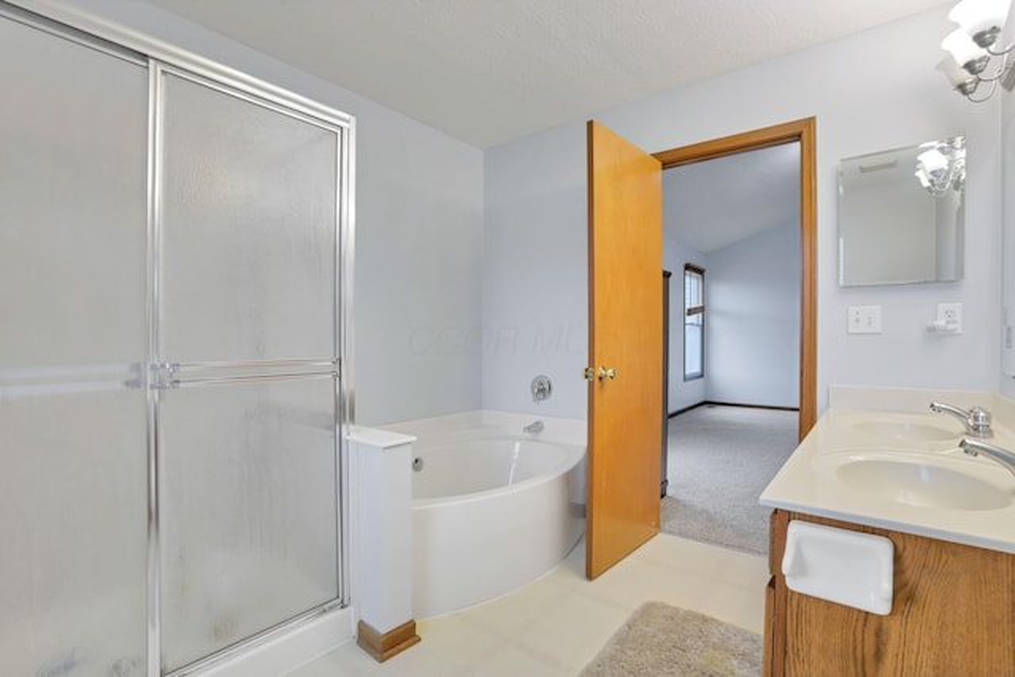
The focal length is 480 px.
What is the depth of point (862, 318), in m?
2.002
